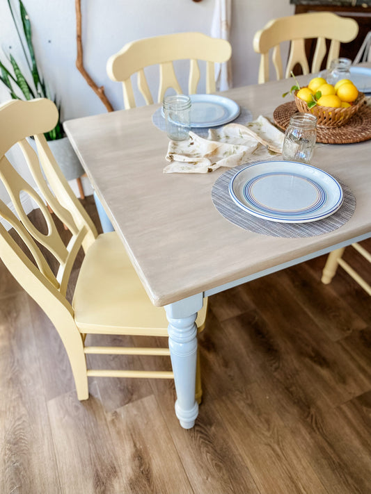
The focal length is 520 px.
Which of the wicker basket and the white plate at [286, 192] is at the front, depth-wise?
the white plate
Say which is more distant from the camera: pixel [241, 414] or the gray woven placemat at [275, 226].
pixel [241, 414]
Tell me how far into the scene the white printed napkin sits, measured from the camera. [m]
1.51 m
Where along the depth axis is the clear glass jar at [300, 138], counting from the camera (m)?
1.42 m
How much farther from the camera is pixel [144, 402] than pixel [95, 326] (m)?
0.30 m
Depth estimate for pixel [324, 124], please. [m]
1.60 m
The clear glass jar at [300, 138] to the white printed napkin at [225, 147], how far (m)?
0.22 m
Find the distance between the gray woven placemat at [275, 226] and the wicker basket at [330, 112]. [m]
0.51 m
